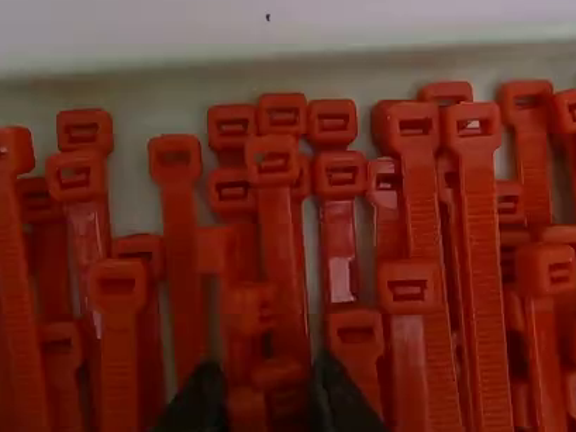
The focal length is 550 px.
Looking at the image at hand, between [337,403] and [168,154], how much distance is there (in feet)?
0.17

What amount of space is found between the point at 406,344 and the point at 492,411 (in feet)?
0.06

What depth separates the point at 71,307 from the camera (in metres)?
0.10

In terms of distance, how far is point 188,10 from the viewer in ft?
0.35

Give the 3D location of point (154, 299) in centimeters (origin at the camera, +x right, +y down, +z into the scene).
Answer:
(-2.4, 1.5, 9.7)

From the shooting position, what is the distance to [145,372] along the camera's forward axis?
94mm

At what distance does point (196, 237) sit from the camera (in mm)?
98

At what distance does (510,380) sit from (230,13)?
8.6 cm

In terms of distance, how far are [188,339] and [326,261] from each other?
0.093ft

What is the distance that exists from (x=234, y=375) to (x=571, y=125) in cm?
7.4

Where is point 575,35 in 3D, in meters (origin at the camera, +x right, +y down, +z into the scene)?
(0.054, -0.034, 0.104)

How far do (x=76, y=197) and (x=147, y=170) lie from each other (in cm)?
1.4

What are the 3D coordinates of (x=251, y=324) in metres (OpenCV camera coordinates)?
(-0.006, 0.019, 0.096)

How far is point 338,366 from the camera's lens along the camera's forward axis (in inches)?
3.70

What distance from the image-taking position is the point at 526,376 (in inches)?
3.91

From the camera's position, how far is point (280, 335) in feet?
0.32

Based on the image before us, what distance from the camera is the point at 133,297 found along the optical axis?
0.09m

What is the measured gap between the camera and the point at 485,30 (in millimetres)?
114
